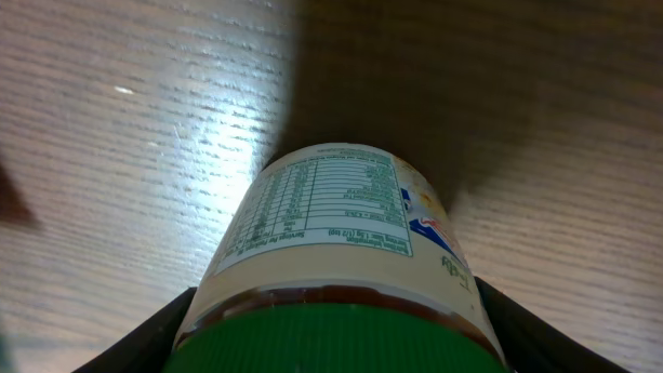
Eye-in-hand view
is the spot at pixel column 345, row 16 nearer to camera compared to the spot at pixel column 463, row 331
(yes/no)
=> no
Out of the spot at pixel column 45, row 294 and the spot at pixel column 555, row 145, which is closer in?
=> the spot at pixel column 555, row 145
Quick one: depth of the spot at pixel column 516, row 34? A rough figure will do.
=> 88 millimeters
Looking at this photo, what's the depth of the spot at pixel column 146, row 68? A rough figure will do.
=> 98 millimeters
